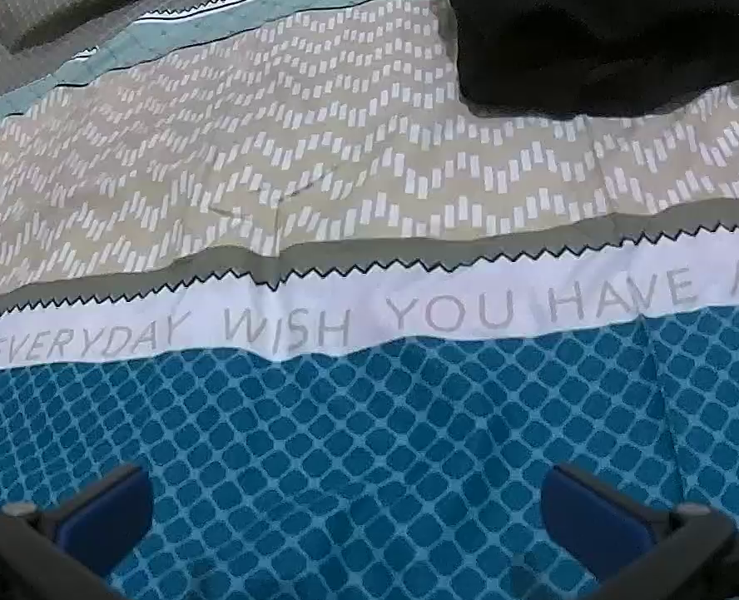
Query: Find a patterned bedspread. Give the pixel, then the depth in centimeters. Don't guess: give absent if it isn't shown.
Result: (340, 220), 30.6 cm
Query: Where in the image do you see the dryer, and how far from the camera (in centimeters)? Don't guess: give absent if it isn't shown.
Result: absent
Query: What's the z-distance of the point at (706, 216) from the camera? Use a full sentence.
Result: The distance between the lens and the point at (706, 216) is 25.7 cm.
